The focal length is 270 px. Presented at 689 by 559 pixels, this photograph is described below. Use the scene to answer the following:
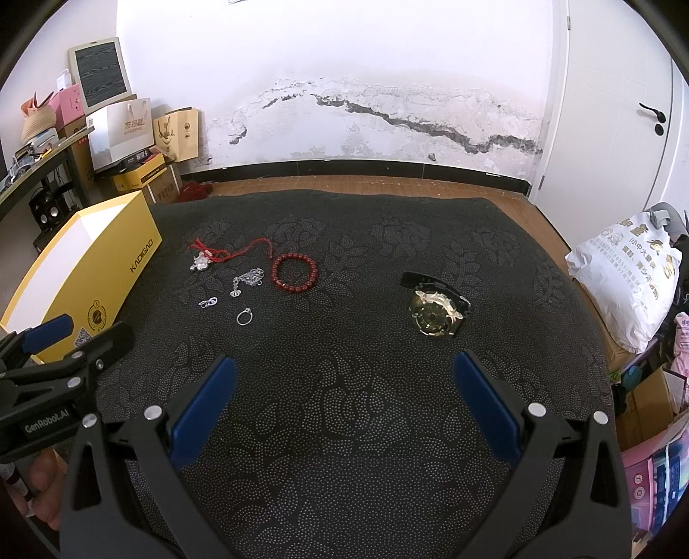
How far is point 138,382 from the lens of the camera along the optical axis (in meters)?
0.213

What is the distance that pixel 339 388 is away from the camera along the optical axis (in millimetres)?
226

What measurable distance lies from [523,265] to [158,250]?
1.979 ft

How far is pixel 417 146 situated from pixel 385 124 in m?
0.241

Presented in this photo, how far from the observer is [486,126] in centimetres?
125.4

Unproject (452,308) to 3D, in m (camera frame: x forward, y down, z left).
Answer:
(0.234, 0.025, -0.100)

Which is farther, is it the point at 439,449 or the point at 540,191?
the point at 540,191

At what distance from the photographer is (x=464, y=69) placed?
101.5 cm

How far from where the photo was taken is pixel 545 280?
12.56 inches

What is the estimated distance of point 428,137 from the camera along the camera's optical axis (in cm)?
136.9

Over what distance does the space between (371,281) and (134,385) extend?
12.36 inches

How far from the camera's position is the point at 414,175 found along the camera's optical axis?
1.548m

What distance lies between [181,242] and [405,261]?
1.208 feet

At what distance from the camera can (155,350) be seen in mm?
244

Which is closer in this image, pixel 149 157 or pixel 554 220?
pixel 149 157

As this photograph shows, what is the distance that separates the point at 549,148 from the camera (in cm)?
113.4

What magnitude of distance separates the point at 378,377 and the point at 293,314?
11.5 cm

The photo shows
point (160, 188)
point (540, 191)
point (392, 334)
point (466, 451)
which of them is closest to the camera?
point (466, 451)

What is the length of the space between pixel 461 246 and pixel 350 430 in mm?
303

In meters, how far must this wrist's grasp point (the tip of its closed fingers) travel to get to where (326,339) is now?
0.138

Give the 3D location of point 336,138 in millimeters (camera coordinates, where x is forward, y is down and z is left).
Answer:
(1416, -859, 59)

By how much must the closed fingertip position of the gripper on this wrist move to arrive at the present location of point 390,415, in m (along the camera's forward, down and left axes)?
(0.078, 0.080, -0.038)

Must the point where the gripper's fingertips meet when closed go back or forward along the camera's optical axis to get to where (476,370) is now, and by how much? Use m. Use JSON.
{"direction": "back", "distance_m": 0.039}

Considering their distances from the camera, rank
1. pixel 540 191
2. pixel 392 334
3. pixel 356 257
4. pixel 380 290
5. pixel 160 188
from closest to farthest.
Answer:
pixel 392 334 → pixel 380 290 → pixel 356 257 → pixel 160 188 → pixel 540 191

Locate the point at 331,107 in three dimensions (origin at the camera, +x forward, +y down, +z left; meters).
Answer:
(1.275, -1.001, 0.084)

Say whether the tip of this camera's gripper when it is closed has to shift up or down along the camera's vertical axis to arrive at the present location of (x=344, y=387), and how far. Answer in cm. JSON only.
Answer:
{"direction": "down", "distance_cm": 6.0}

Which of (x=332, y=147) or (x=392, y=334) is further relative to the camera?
(x=332, y=147)
